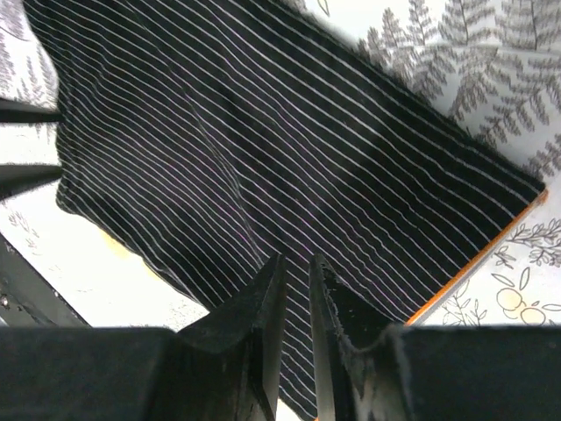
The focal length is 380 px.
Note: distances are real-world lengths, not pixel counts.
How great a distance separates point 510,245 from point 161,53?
0.596 feet

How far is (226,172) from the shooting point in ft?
0.63

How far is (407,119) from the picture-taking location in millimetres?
140

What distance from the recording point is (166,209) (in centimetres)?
22.7

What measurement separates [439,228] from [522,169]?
0.04 metres

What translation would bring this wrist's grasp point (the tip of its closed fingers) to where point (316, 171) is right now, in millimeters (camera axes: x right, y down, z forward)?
(9, -37, 17)

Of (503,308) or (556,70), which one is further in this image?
(503,308)

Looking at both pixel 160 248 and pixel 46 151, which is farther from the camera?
pixel 46 151

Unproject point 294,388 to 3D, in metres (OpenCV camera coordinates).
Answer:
(0.008, 0.092, 0.193)

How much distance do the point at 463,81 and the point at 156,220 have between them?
180 mm

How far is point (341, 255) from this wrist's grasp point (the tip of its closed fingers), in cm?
3.0

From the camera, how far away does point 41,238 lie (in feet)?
1.14

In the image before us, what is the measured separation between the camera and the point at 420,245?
14.7 cm

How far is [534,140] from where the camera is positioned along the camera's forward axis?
0.13 meters

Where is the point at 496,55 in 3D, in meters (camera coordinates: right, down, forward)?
(0.074, -0.053, 0.125)

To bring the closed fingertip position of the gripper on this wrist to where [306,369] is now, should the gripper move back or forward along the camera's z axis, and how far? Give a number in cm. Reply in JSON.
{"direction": "forward", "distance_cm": 4.1}

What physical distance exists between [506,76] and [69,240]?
32.5 cm

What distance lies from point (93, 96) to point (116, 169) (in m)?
0.04

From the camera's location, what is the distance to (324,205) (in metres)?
0.17

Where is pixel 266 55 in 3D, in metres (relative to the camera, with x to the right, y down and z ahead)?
(-0.006, -0.066, 0.162)

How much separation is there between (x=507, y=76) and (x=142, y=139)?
18.3 cm

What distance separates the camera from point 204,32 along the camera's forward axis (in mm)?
176

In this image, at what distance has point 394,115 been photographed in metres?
0.14

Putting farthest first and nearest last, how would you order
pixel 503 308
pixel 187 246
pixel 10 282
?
pixel 10 282 > pixel 187 246 > pixel 503 308

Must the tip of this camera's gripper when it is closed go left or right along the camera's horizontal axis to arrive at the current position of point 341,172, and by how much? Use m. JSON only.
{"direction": "right", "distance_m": 0.019}

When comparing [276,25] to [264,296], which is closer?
[264,296]

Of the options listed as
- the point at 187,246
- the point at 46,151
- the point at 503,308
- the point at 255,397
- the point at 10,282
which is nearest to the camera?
the point at 255,397
